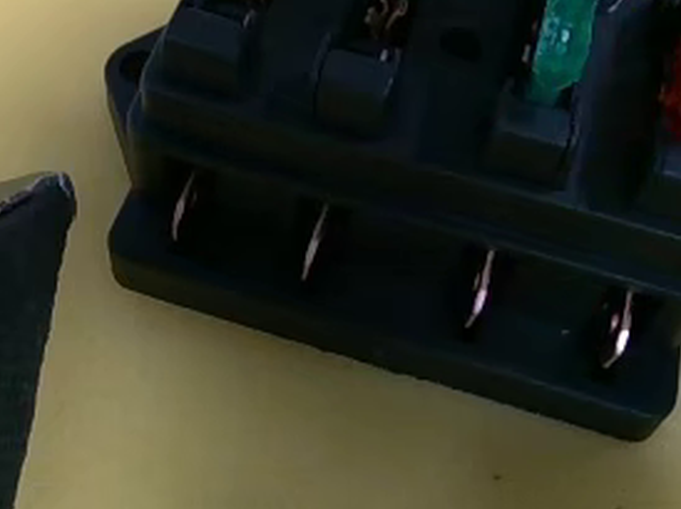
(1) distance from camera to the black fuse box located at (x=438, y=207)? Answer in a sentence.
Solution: The camera is 10.1 cm from the black fuse box located at (x=438, y=207).
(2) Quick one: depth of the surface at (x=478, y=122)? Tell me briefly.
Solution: Estimated at 9.9 cm.
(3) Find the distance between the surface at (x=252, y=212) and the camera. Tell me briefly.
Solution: Estimated at 11.2 cm.
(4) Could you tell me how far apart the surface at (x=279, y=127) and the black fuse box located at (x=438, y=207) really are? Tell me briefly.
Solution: Approximately 1.8 cm.
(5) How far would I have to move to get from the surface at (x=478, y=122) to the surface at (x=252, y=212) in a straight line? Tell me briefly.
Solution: About 2.9 cm, straight-line.
